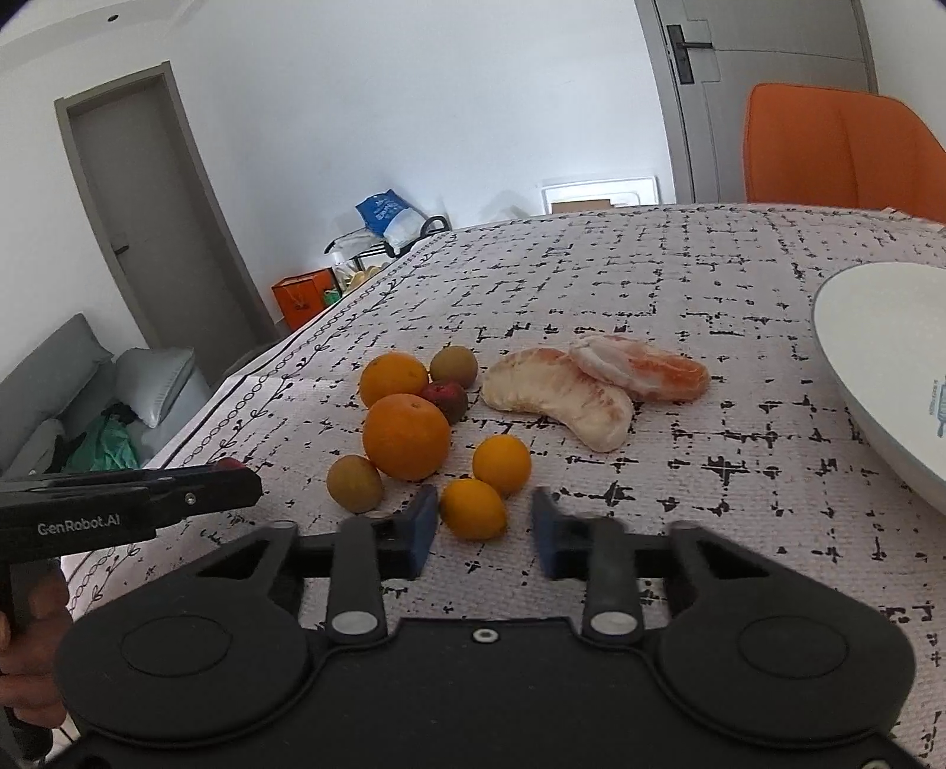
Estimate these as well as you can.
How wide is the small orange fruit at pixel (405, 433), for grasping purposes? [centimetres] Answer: 4.1 cm
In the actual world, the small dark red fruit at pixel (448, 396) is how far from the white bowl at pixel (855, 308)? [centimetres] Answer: 22.6 cm
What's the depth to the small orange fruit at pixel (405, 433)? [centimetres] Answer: 18.8 cm
